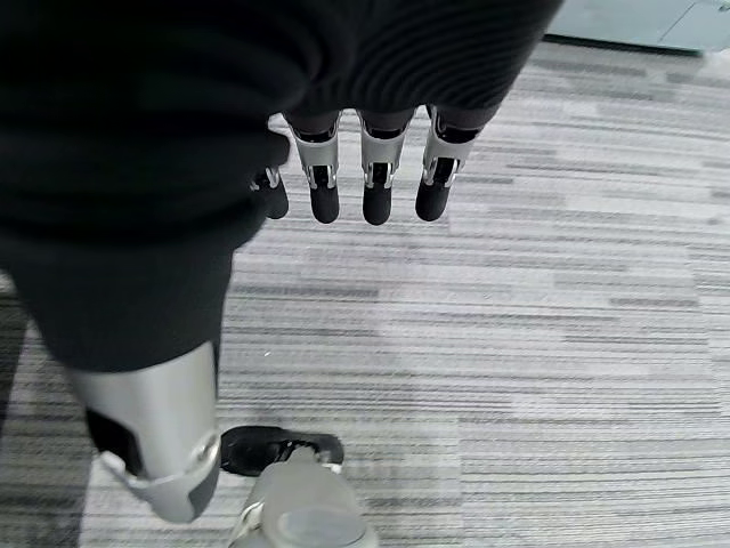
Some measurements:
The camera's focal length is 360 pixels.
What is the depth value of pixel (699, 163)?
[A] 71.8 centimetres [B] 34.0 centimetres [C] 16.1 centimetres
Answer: [A] 71.8 centimetres
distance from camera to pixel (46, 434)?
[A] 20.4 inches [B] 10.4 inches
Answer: [A] 20.4 inches
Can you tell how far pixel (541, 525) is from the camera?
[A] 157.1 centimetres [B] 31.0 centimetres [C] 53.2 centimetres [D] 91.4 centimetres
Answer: [C] 53.2 centimetres
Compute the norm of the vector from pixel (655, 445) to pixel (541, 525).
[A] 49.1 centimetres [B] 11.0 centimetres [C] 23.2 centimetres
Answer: [C] 23.2 centimetres
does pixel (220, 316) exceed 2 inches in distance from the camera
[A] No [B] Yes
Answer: [B] Yes
